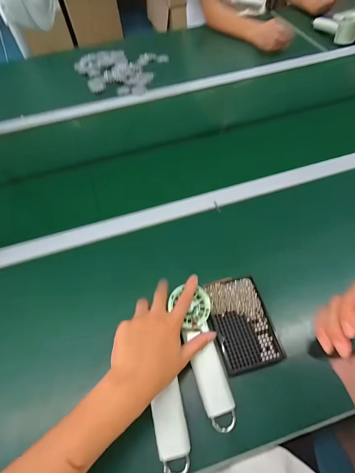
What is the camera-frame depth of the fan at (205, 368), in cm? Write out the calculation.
Opposite edges: (181, 284), (234, 427)
Actual size across the line of sight ≈ 22.2 cm
Size in pixels = √((234 - 181)² + (427 - 284)²) = 153 px
Focal length ≈ 270 px
Distance = focal length × actual size / size in pixels = 270 × 22.2 / 153 = 39.2 cm
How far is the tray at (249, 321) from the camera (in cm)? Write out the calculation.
Opposite edges: (221, 279), (257, 369)
Actual size across the line of sight ≈ 15.6 cm
Size in pixels = √((257 - 221)² + (369 - 279)²) = 97 px
Distance = focal length × actual size / size in pixels = 270 × 15.6 / 97 = 43.4 cm
